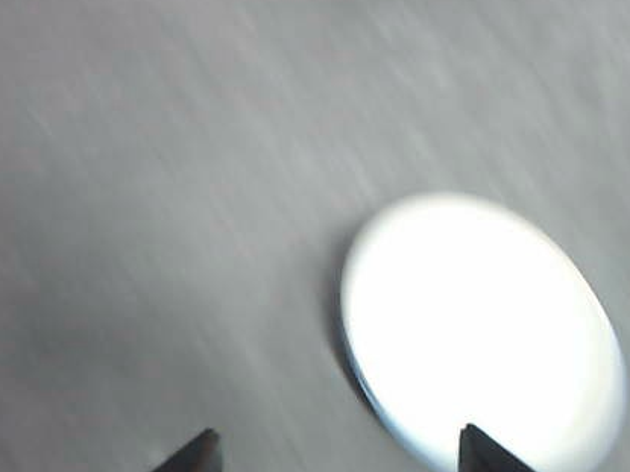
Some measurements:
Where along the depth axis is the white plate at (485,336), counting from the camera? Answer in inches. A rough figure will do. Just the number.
19

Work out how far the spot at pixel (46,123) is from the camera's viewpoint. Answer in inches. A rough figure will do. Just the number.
20

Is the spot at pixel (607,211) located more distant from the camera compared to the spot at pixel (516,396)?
Yes

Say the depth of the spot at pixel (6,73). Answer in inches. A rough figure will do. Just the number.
21

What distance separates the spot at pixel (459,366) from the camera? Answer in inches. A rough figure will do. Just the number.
18

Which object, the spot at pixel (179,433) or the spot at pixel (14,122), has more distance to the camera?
spot at pixel (14,122)

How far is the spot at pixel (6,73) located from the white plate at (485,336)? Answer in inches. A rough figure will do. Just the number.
16

